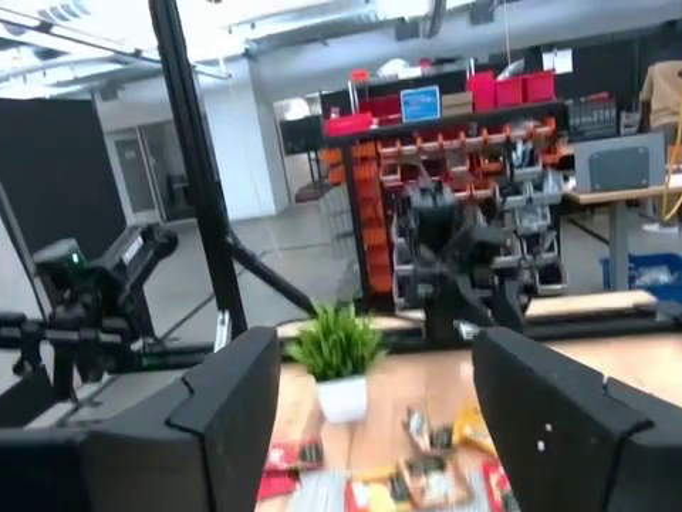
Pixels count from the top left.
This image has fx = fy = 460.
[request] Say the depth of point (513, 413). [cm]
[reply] 8.7 centimeters
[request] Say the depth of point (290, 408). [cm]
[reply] 68.0 centimeters
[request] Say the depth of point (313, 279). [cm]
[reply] 385.2 centimeters
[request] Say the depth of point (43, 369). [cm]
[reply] 73.1 centimeters
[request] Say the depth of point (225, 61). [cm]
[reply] 510.5 centimeters
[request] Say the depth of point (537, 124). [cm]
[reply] 220.3 centimeters
